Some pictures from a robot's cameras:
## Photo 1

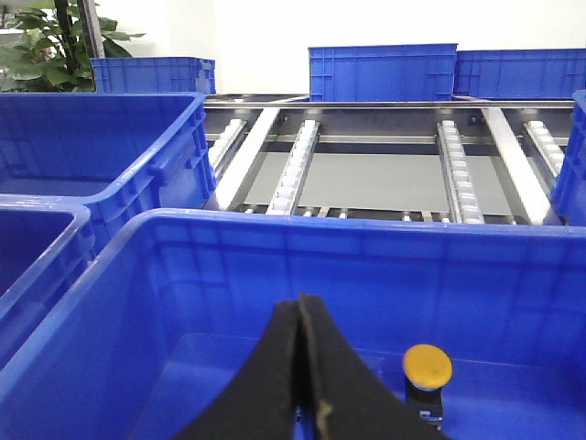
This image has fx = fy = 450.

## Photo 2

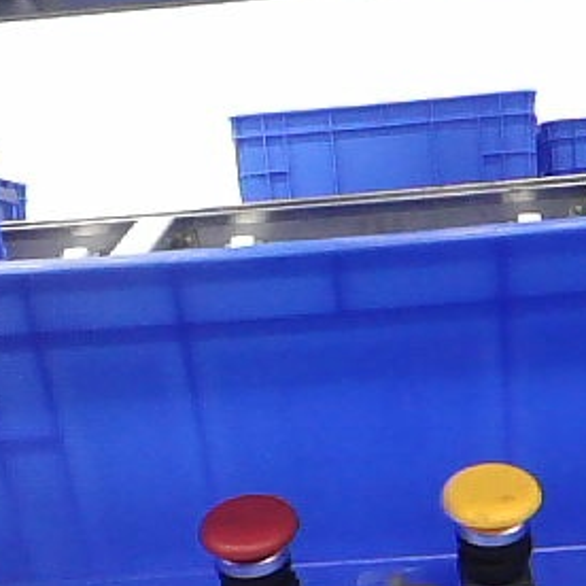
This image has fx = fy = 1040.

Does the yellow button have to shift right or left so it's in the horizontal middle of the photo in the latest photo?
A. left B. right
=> A. left
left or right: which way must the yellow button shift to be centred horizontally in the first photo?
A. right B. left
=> B. left
